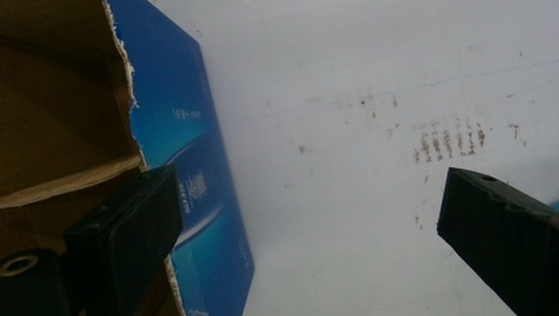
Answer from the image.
(1) Looking at this photo, would you say point (185, 182) is nearer to the camera than point (410, 296)? Write 1 for yes and 0 for no.
Solution: 1
(2) How far is it from point (321, 106) over to point (63, 53)? I need it in metres. No need to be exact. Tell me briefly.
Solution: ~0.22 m
(3) Would you say point (63, 53) is behind point (476, 81), depth-wise, from the camera's view? Write 1 for yes and 0 for no.
Solution: 0
